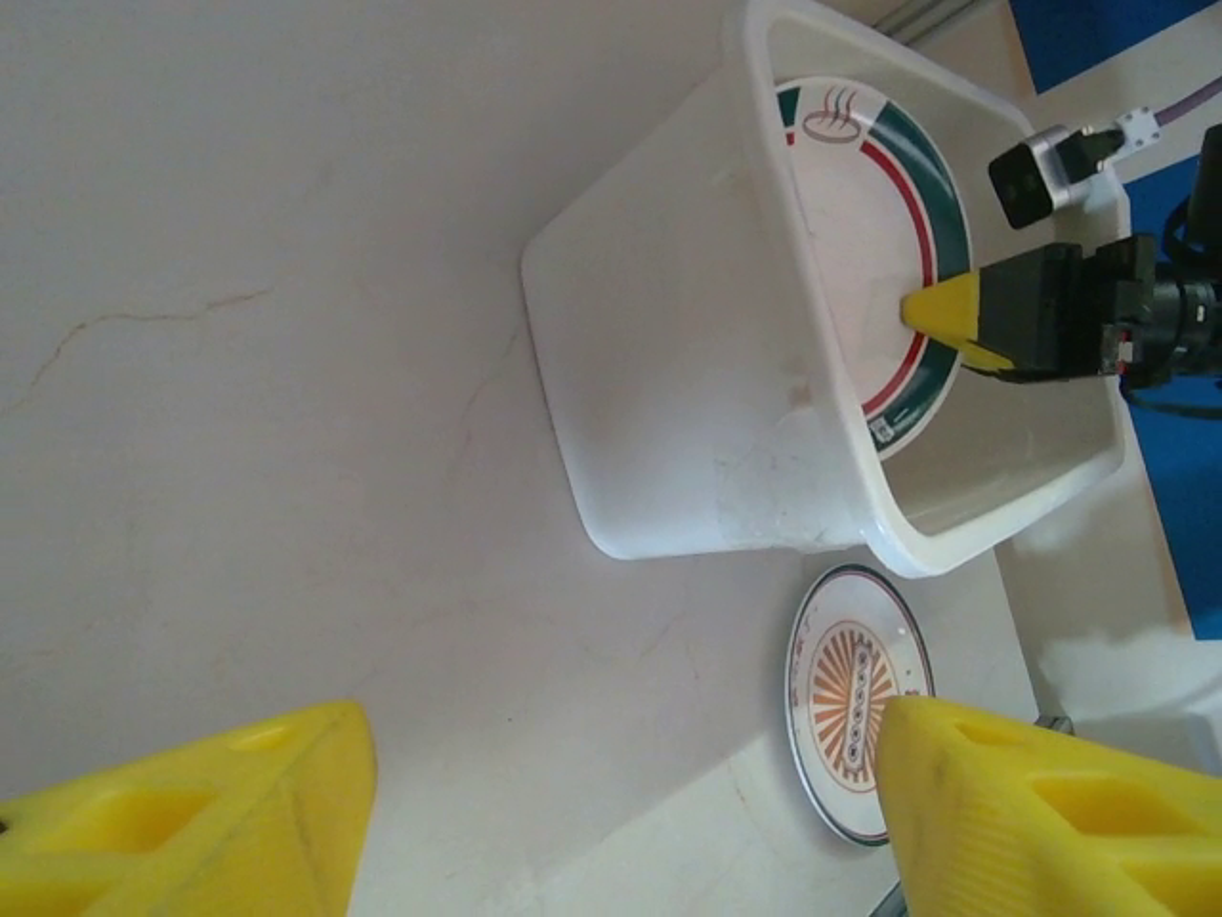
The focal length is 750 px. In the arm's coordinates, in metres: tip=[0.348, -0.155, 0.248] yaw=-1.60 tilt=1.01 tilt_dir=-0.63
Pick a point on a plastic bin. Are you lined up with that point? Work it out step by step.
Plastic bin: pixel (711, 428)
Spot straight below the gripper: (186, 724)
Error right in the picture ≈ 0.152 m
Error up in the picture ≈ 0.112 m
Picture right, in the arm's axes = (cos(yaw), sin(yaw)) = (cos(-1.60), sin(-1.60)) = (-0.029, -1.000)
Picture up, in the arm's axes = (-sin(yaw), cos(yaw)) = (1.000, -0.029)
Move = error right * picture right + error up * picture up = 0.152 * (-0.029, -1.000) + 0.112 * (1.000, -0.029) = (0.108, -0.155) m
Target = tip + move = (0.348, -0.155) + (0.108, -0.155) = (0.456, -0.310) m
Distance to move = sqrt(0.108^2 + (-0.155)^2) = 0.189 m
Lined up (within 0.02 m)? 0.189 >= 0.02, so no
